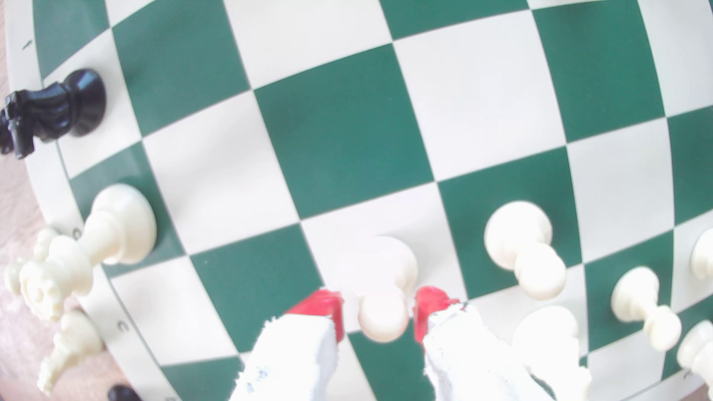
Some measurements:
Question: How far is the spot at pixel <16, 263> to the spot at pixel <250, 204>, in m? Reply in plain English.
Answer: It comes to 0.09 m.

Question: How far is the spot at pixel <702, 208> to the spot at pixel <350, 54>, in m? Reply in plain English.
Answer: It comes to 0.12 m.

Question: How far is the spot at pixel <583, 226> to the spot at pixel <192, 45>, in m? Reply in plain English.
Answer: It comes to 0.12 m.

